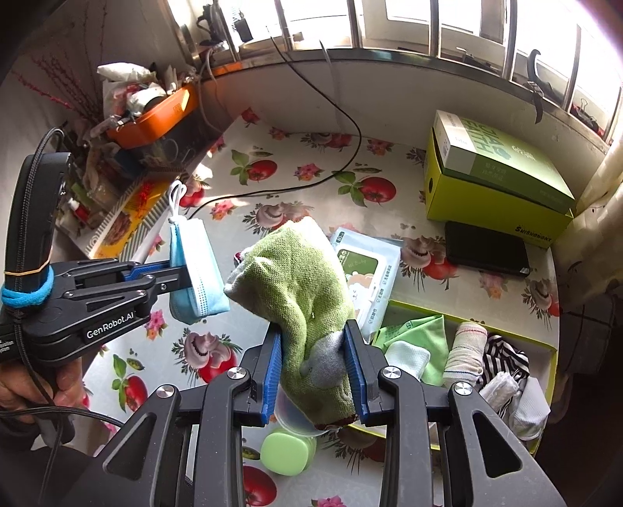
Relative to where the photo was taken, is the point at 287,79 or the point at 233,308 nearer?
the point at 233,308

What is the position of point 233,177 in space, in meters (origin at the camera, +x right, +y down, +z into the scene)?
(-0.169, -0.192, 0.480)

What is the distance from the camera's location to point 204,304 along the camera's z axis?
0.175m

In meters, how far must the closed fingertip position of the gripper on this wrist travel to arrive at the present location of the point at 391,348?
0.155

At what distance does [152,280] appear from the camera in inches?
5.41

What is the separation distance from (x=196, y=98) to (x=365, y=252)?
1.944 feet

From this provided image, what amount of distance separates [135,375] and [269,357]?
0.391 meters

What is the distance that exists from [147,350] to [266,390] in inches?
14.85

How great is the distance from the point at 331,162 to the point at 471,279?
34.6 cm

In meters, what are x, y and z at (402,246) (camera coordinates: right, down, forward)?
(0.138, -0.028, 0.341)

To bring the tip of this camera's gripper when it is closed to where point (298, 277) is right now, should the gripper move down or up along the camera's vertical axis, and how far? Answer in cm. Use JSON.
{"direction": "up", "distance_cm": 3.1}

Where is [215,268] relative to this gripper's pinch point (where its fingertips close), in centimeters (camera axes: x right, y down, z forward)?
(-8.3, -3.4, 6.4)

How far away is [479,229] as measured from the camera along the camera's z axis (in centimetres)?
32.1

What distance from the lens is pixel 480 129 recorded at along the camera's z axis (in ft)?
0.877

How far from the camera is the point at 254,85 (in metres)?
0.429

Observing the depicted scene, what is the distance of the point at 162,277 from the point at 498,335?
1.171 feet

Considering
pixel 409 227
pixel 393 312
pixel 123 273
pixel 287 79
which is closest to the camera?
pixel 123 273

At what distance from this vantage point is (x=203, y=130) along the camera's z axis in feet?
1.857

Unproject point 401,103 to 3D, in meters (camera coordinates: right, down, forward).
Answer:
(0.174, -0.310, 0.361)

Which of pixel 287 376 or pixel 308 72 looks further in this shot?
pixel 308 72

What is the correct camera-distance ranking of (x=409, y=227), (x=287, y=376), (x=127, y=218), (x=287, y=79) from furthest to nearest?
1. (x=127, y=218)
2. (x=287, y=79)
3. (x=409, y=227)
4. (x=287, y=376)

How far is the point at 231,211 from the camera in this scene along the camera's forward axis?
17.10 inches

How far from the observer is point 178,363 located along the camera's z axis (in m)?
0.305

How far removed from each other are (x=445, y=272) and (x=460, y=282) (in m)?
0.029

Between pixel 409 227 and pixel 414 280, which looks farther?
pixel 409 227

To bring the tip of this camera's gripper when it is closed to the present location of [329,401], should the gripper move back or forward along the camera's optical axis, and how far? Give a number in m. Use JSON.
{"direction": "back", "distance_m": 0.023}

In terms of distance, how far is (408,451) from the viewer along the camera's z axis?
4.4 cm
